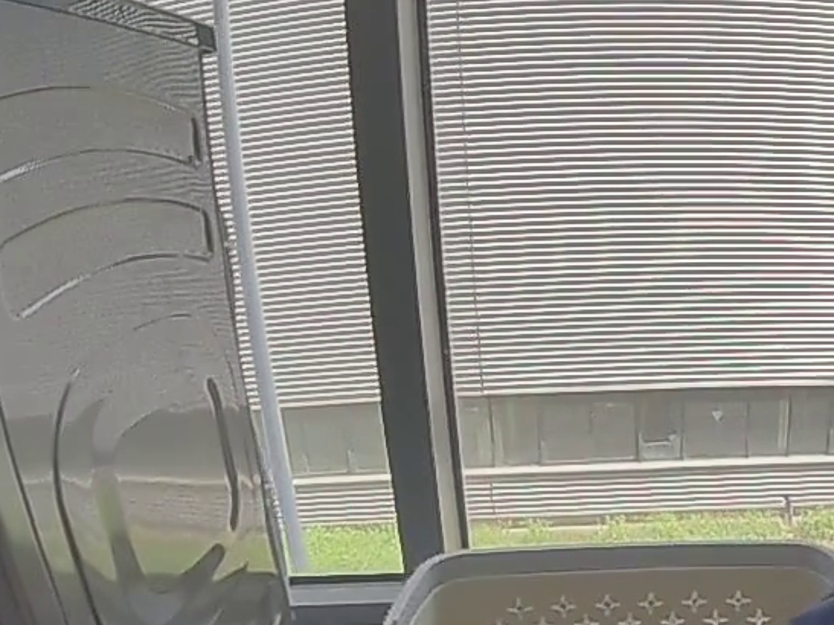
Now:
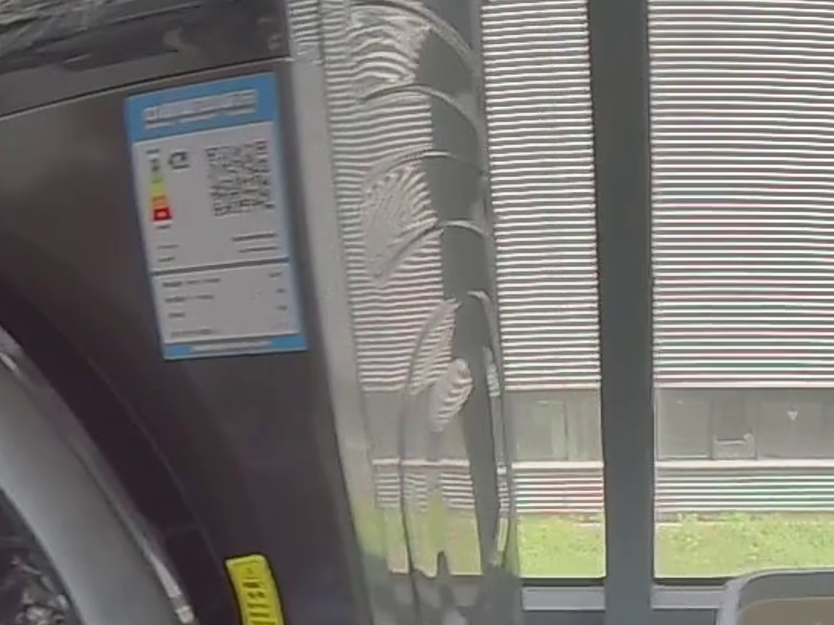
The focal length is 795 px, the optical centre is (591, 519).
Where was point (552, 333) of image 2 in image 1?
[347, 342]
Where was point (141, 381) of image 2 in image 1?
out of view
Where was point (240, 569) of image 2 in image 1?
out of view
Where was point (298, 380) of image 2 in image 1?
out of view
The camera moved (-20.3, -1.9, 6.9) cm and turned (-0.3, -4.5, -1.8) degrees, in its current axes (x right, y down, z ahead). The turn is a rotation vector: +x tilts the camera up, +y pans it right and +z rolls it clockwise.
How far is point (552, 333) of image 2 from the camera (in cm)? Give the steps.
Match in image 1: (347, 342)
Lens distortion: too large to triangulate
Depth ≈ 106.3 cm
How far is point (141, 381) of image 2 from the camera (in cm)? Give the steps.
Match in image 1: out of view, so can't triangulate
Depth ≈ 31.6 cm
